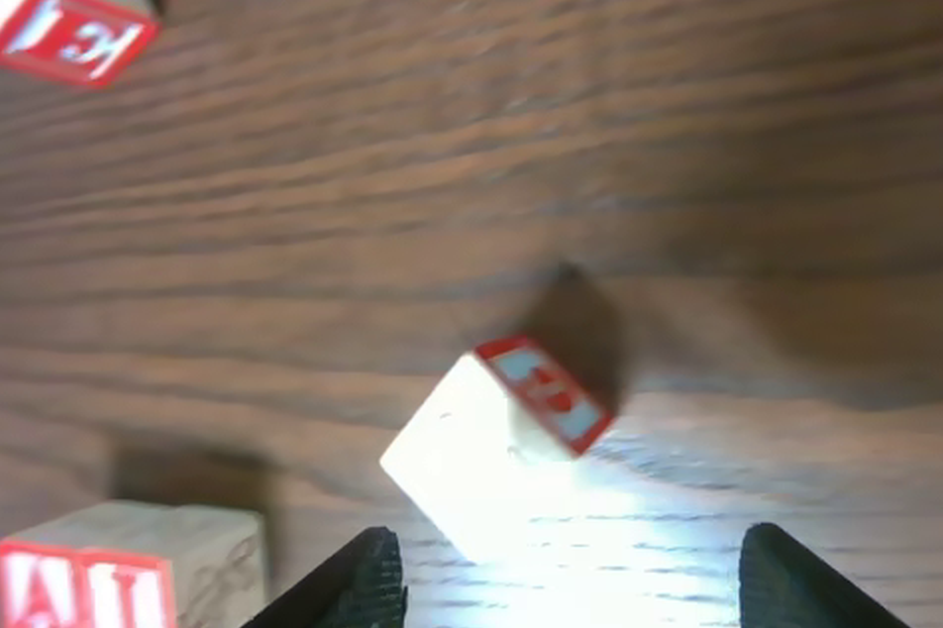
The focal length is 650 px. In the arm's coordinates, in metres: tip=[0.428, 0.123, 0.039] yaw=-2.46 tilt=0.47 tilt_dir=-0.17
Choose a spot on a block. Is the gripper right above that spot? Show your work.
Block: pixel (66, 34)
Spot straight below the gripper: (635, 481)
Offset right in the image ≈ -0.140 m
Offset up in the image ≈ 0.104 m
Image right, in the arm's axes = (cos(yaw), sin(yaw)) = (cos(-2.46), sin(-2.46)) = (-0.777, -0.630)
Image up, in the arm's axes = (-sin(yaw), cos(yaw)) = (0.630, -0.777)
Move = offset right × image right + offset up × image up = -0.140 × (-0.777, -0.630) + 0.104 × (0.630, -0.777) = (0.174, 0.007) m
New position = tip + move = (0.428, 0.123) + (0.174, 0.007) = (0.602, 0.130) m
Distance to move = √(0.174² + 0.007²) = 0.174 m
Lined up (within 0.02 m)? 0.174 ≥ 0.02, so no
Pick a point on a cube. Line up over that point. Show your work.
Cube: pixel (131, 579)
Spot straight below the gripper: (635, 481)
Offset right in the image ≈ -0.115 m
Offset up in the image ≈ -0.028 m
Image right, in the arm's axes = (cos(yaw), sin(yaw)) = (cos(-2.46), sin(-2.46)) = (-0.777, -0.630)
Image up, in the arm's axes = (-sin(yaw), cos(yaw)) = (0.630, -0.777)
Move = offset right × image right + offset up × image up = -0.115 × (-0.777, -0.630) + (-0.028) × (0.630, -0.777) = (0.072, 0.094) m
New position = tip + move = (0.428, 0.123) + (0.072, 0.094) = (0.500, 0.217) m
Distance to move = √(0.072² + 0.094²) = 0.118 m
Lined up already (within 0.02 m)? 0.118 ≥ 0.02, so no
